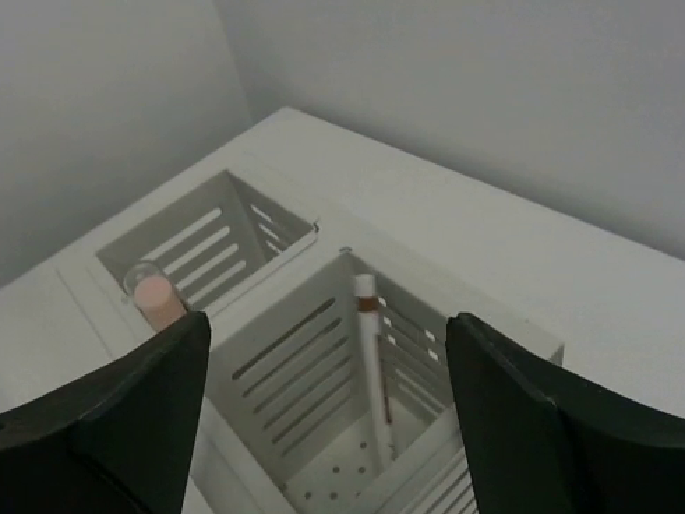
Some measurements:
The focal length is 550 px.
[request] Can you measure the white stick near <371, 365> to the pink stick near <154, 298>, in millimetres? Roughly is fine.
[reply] 87 mm
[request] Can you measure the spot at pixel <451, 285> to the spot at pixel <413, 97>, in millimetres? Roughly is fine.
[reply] 294 mm
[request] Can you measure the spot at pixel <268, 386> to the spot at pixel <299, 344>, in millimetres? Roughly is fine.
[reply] 21 mm
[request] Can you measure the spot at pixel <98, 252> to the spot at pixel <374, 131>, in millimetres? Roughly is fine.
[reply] 323 mm
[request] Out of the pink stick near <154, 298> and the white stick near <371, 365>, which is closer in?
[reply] the pink stick
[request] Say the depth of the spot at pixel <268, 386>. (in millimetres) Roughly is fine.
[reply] 217 mm
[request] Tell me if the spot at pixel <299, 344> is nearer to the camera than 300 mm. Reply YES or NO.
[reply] YES
